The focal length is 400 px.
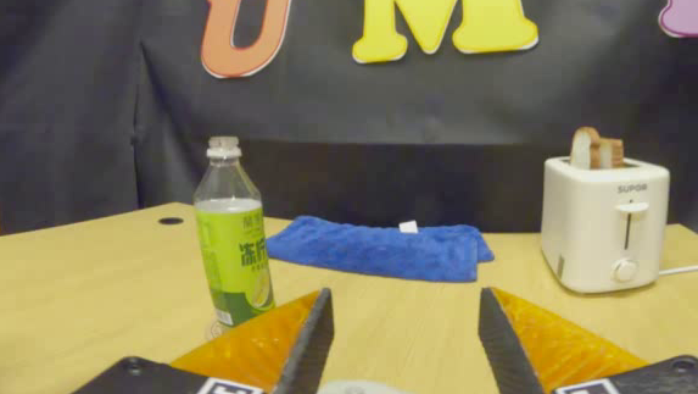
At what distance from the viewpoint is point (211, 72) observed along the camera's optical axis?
103.3 centimetres

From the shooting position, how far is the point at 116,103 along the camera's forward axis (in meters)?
1.17

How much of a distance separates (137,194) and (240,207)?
45.44 inches

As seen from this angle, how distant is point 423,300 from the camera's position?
1.446 feet

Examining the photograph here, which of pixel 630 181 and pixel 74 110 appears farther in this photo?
pixel 74 110

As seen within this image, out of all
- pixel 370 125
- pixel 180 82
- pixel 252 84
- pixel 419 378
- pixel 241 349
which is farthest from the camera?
pixel 180 82

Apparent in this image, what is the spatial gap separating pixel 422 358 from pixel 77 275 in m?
0.48

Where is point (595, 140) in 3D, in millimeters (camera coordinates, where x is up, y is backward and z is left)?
(78, -451, -322)

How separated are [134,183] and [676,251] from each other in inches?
57.93

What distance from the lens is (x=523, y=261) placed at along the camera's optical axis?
530 millimetres

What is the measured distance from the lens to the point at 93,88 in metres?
1.08

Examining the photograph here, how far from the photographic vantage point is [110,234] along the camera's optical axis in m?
0.70

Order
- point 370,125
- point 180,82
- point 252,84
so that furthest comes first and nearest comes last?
point 180,82 → point 252,84 → point 370,125

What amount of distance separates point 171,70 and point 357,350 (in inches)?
44.35

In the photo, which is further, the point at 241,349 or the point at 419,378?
the point at 419,378

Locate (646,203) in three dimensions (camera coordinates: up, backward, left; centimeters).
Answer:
(-1.7, -34.4, -31.4)

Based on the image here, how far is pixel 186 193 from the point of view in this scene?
3.749 feet

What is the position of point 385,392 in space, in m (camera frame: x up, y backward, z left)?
(-0.116, -0.185, -0.015)

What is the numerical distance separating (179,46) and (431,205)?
0.95 metres

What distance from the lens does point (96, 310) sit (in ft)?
1.25

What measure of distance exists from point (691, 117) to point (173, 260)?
883 mm

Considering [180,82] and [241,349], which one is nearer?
[241,349]

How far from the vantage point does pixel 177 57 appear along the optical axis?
43.37 inches
